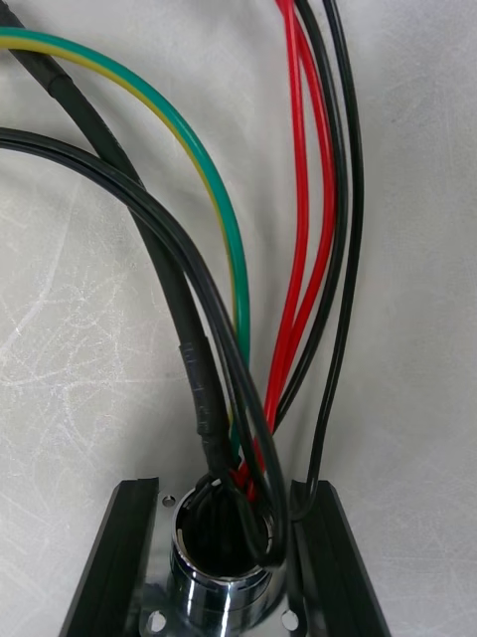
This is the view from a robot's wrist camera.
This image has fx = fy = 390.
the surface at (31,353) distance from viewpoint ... 3.5 inches
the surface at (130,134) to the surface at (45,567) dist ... 4.1 inches
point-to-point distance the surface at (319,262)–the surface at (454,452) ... 2.2 inches
